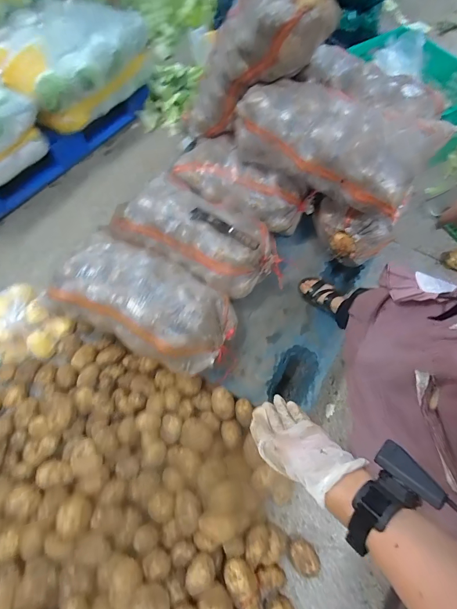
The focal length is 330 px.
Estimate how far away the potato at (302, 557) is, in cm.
95.2
